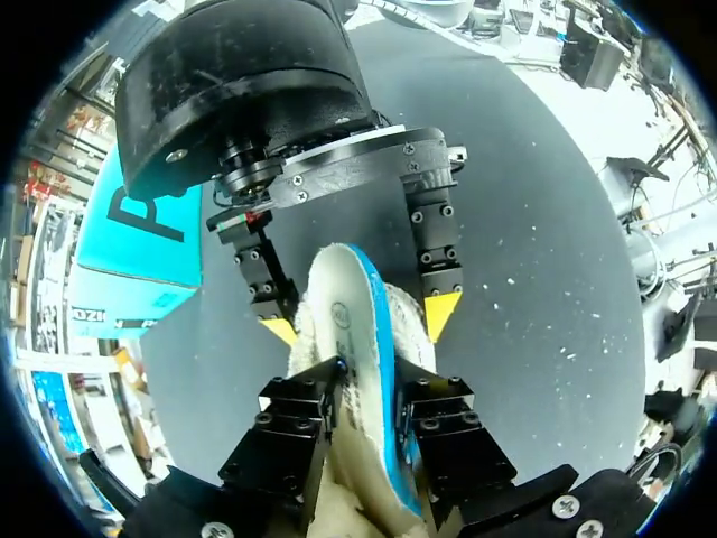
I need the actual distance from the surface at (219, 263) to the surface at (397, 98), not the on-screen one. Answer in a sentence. In the real scene, the surface at (219, 263) and the surface at (397, 98) are separated by 9.8 in, point to point.
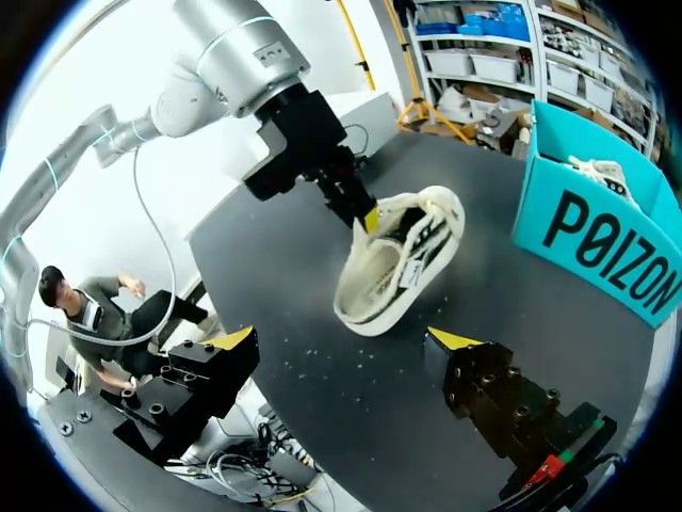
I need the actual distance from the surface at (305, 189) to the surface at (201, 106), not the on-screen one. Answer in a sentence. In the real scene, the surface at (305, 189) and the surface at (201, 106) are separated by 15.0 in, point to point.
